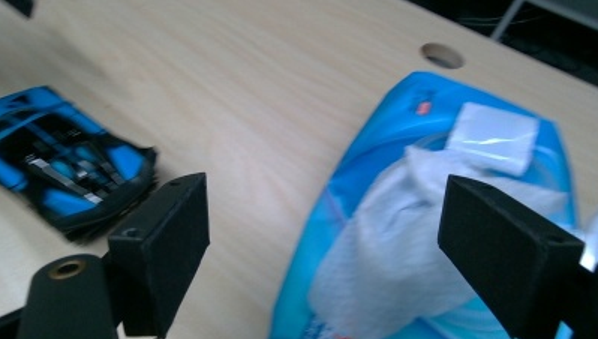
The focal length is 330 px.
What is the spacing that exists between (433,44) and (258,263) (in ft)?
1.083

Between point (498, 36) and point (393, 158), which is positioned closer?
point (393, 158)

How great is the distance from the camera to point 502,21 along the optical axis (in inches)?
59.75

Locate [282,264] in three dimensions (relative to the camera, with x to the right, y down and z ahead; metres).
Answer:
(-0.010, 0.058, 0.199)

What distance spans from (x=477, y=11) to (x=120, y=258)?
2.118 metres

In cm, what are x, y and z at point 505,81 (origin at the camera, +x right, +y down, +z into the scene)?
(22.2, -9.4, 35.3)

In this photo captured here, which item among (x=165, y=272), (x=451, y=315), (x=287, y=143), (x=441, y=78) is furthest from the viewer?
(x=287, y=143)

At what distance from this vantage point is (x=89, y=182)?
0.183 metres

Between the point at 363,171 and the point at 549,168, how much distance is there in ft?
0.300

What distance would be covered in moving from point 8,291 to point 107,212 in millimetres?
69

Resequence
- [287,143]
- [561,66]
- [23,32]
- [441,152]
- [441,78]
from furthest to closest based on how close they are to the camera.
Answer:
[561,66] → [23,32] → [287,143] → [441,78] → [441,152]

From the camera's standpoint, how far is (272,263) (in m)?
0.199

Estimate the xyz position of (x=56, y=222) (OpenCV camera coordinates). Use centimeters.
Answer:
(-12.6, 2.8, 16.5)

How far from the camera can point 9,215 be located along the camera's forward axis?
19.5 centimetres

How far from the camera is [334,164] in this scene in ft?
0.829

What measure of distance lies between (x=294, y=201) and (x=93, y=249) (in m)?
0.127

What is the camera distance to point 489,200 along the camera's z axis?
80 mm

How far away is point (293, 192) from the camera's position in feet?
0.760

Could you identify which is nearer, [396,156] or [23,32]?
[396,156]

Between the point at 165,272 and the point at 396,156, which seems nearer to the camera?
the point at 165,272

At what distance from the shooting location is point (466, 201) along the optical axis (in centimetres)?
8.7

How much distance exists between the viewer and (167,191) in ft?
0.272
